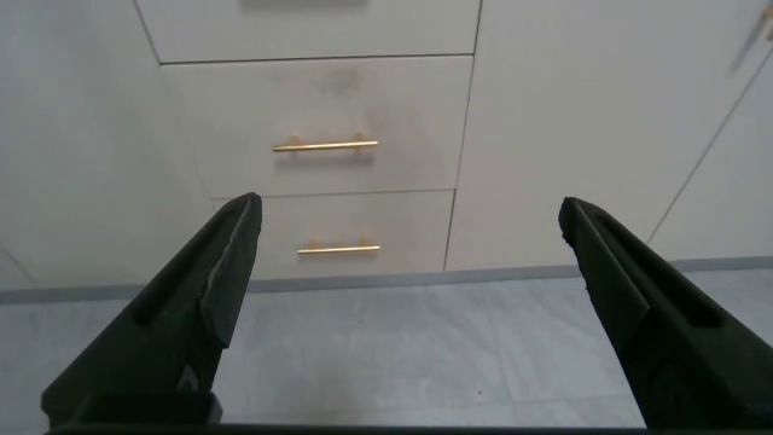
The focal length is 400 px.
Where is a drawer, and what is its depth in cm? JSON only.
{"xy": [250, 104], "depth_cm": 54.2}
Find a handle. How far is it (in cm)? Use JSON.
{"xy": [360, 143], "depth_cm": 57.8}
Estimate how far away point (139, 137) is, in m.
0.556
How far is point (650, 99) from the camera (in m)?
0.559
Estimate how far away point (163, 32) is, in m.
0.463
